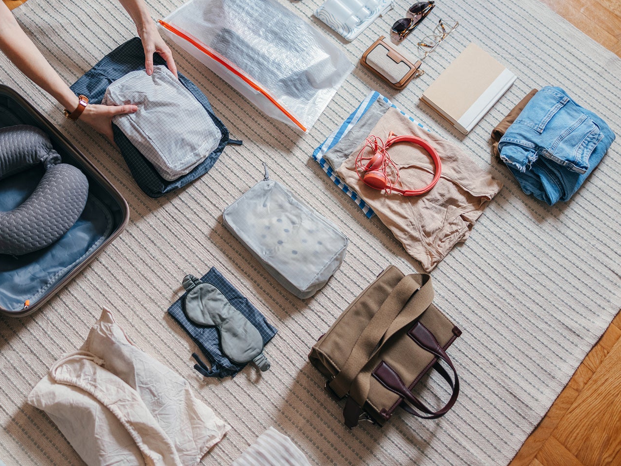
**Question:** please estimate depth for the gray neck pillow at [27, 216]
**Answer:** 1.43 m.

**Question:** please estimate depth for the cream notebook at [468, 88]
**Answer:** 1.70 m.

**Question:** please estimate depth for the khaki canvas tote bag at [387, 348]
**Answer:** 1.46 m.

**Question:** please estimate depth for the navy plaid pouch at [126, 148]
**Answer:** 1.58 m.

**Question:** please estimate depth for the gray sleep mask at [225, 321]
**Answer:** 1.51 m.

